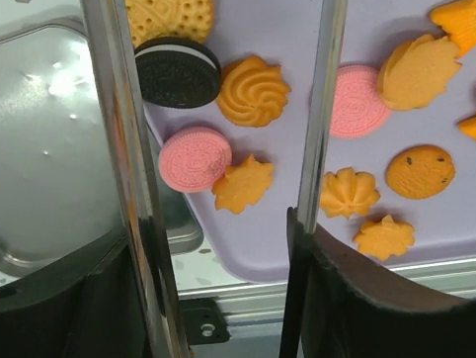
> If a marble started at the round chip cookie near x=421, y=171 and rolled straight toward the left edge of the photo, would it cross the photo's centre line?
yes
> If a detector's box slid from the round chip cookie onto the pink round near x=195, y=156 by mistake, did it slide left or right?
left
